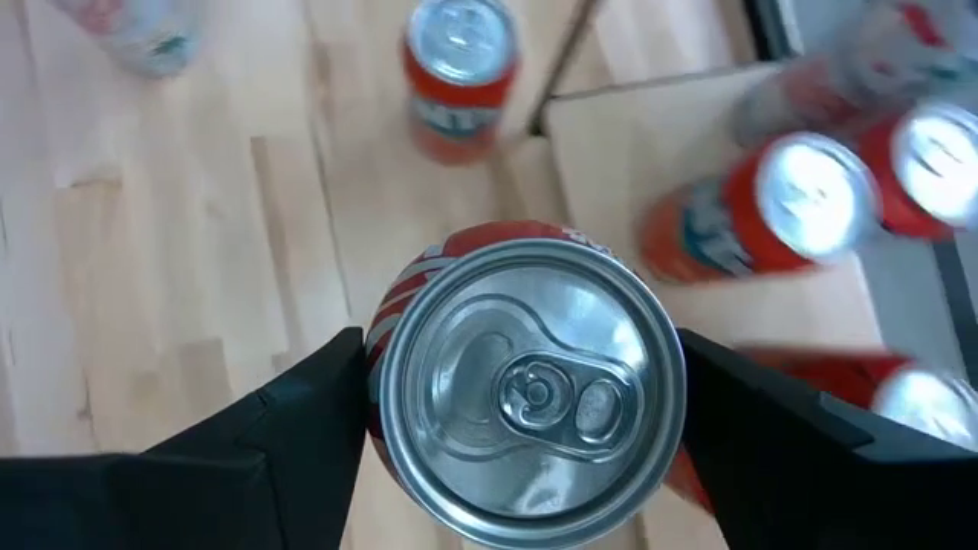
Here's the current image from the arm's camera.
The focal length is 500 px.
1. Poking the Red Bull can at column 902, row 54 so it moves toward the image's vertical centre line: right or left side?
right
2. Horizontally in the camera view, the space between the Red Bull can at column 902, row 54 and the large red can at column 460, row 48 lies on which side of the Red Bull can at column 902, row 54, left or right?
left
